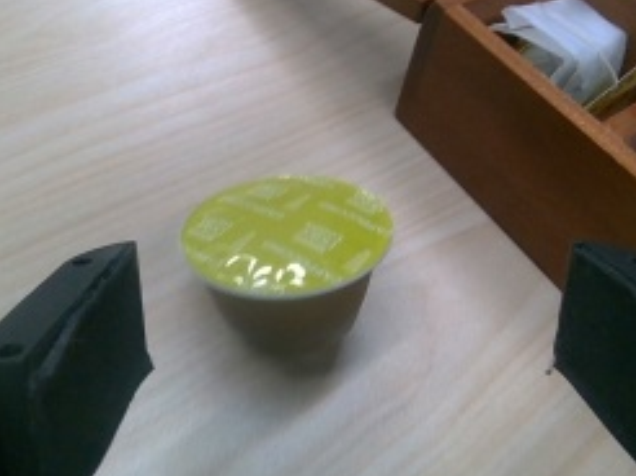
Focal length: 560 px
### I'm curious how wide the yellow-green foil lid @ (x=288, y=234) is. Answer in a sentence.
Side to side, the width of the yellow-green foil lid @ (x=288, y=234) is about 5 cm.

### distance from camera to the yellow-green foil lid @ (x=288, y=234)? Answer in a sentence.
Relative to the camera, the yellow-green foil lid @ (x=288, y=234) sits at a depth of 14 cm.

